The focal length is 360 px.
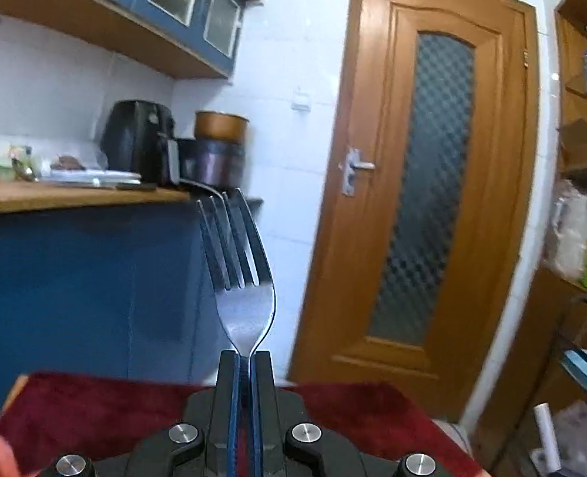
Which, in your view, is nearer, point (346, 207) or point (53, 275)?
point (53, 275)

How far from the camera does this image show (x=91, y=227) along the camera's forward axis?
0.668 metres

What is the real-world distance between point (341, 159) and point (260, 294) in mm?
1313

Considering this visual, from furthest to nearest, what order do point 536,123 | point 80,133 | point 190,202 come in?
1. point 536,123
2. point 80,133
3. point 190,202

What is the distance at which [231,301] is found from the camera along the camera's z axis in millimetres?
133

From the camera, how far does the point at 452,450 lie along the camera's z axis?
390mm

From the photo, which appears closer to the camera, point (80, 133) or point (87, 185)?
point (87, 185)

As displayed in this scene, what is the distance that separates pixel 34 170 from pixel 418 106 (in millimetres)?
1344

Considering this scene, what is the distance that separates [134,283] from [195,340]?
0.503m

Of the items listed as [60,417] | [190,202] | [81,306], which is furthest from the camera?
[190,202]

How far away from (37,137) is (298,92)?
3.422ft

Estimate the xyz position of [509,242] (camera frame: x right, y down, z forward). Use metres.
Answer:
(0.896, -0.001, 1.307)

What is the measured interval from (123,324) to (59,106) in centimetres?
78.5

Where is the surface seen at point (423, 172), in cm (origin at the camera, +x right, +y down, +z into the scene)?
(51.1, -26.2, 134.6)

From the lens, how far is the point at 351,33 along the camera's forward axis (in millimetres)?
1345

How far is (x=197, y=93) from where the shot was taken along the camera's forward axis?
62.48 inches

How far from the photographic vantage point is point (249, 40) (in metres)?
1.499

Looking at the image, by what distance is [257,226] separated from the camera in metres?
1.586

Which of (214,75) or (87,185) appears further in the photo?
(214,75)

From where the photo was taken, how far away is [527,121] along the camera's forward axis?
1.235 meters

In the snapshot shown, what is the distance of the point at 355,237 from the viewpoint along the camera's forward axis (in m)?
1.401

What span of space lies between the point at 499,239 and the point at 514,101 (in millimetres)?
584

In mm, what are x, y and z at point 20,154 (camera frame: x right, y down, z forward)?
(-781, -267, 818)
